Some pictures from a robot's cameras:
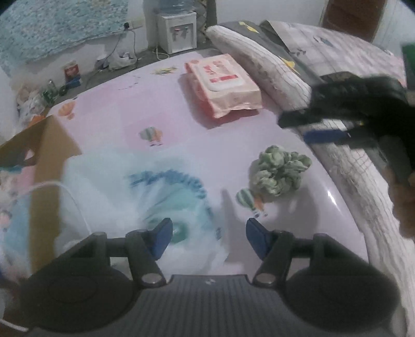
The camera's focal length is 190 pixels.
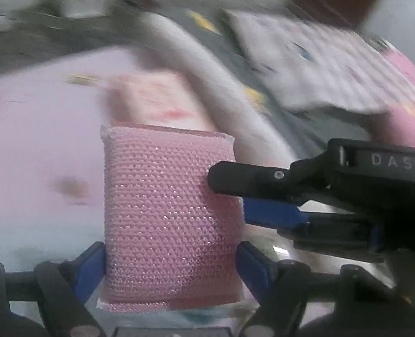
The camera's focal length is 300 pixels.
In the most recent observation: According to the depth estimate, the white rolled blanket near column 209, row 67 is 482 millimeters from the camera.
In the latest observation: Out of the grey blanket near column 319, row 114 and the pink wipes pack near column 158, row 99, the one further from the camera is the grey blanket.
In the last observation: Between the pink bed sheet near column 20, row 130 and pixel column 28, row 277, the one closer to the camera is pixel column 28, row 277.
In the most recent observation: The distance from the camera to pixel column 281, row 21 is 682 millimeters.
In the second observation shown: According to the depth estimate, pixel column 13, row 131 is 377 millimeters from the camera.
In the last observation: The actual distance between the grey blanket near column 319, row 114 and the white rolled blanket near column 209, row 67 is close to 279 millimeters.
